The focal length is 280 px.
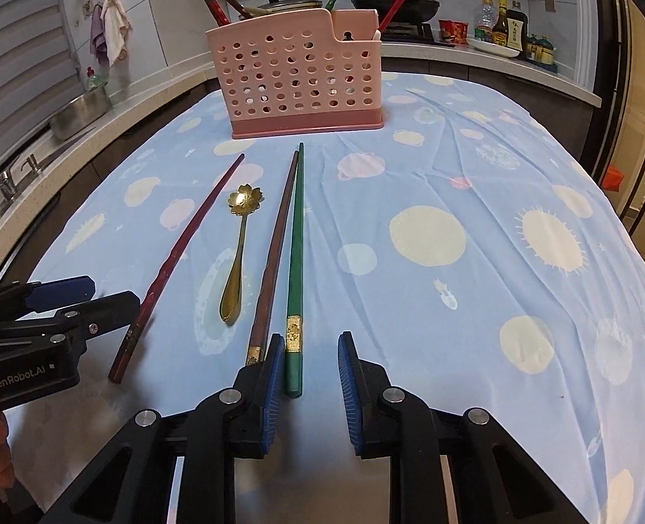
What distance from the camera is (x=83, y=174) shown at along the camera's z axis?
38.1 cm

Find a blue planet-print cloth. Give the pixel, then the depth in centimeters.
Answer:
(469, 240), 16.7 centimeters

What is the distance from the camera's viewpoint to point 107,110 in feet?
2.173

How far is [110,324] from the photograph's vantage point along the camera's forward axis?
11.4cm

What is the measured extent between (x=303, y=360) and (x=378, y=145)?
0.713 ft

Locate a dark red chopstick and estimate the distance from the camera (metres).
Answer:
(184, 245), 0.190 metres

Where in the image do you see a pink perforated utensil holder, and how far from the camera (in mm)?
(297, 71), 247 mm

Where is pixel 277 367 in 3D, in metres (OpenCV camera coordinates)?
(-0.016, 0.038, 0.097)

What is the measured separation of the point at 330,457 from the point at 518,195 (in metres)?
0.237

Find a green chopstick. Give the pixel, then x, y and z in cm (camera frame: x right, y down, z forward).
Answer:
(296, 250), at (-1.6, -0.7, 17.3)

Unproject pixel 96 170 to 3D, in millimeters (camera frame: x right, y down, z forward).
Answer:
(-459, -195, 414)

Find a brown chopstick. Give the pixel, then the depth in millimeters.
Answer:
[273, 250], 175 millimeters

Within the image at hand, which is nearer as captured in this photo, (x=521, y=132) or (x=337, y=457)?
(x=337, y=457)

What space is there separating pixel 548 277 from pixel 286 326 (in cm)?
16.8

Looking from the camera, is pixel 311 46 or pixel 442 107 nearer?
pixel 311 46

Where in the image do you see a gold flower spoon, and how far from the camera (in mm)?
(238, 245), 184 mm

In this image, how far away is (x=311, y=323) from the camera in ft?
0.459

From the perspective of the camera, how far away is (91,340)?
0.461 feet

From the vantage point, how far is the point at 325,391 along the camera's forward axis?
0.380 feet

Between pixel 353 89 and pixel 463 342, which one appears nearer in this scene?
pixel 463 342

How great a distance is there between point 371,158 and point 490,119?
0.238 m

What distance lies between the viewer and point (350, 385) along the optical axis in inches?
3.38

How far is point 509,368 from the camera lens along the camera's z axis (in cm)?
10.9
